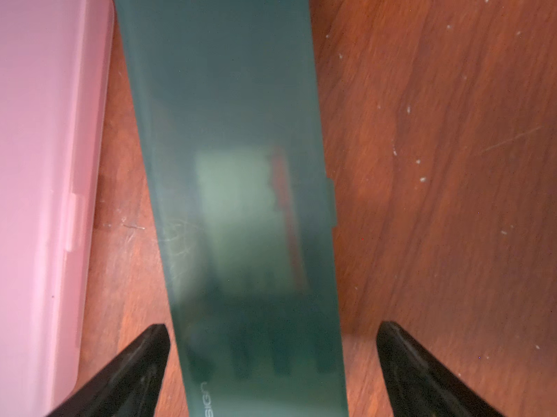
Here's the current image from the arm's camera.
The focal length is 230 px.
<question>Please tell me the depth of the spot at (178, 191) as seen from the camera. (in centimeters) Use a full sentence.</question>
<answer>The distance from the camera to the spot at (178, 191) is 9.4 cm.</answer>
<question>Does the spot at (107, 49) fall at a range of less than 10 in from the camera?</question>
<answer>yes</answer>
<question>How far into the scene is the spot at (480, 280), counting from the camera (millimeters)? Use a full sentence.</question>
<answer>The depth of the spot at (480, 280) is 117 mm.</answer>
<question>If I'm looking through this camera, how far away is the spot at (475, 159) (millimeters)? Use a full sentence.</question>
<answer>The z-distance from the camera to the spot at (475, 159) is 110 mm.</answer>
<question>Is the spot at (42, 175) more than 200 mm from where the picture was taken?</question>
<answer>no</answer>
